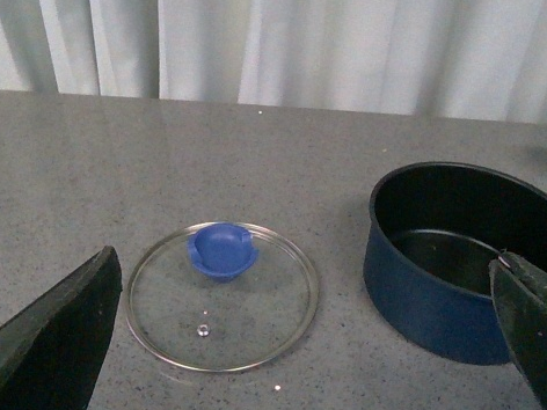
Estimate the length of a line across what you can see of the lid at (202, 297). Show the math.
True span ≈ 16.5 cm
Opposite edges: (128, 297), (318, 297)
Span in pixels = 318 - 128 = 190 px
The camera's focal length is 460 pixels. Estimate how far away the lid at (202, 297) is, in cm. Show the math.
Depth = focal length × true span / span in pixels = 460 × 16.5 / 190 = 39.9 cm
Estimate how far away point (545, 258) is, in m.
0.393
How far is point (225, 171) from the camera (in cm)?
57.5
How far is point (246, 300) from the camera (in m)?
0.400
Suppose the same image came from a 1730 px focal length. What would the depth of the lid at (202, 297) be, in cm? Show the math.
Depth = focal length × true span / span in pixels = 1730 × 16.5 / 190 = 150.2 cm
